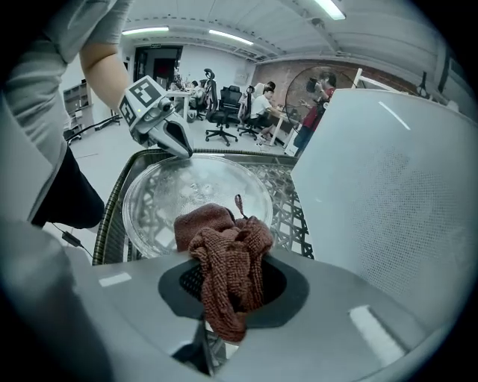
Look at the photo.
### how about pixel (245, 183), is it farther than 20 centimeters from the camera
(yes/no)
Yes.

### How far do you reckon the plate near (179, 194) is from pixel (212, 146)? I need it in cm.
179 centimeters.

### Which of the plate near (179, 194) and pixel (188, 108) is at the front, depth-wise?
The plate near (179, 194).

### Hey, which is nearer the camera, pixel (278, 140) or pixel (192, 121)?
Pixel (192, 121).

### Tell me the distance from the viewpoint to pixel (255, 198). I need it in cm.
23 centimeters.

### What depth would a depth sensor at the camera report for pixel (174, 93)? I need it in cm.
130 centimeters.

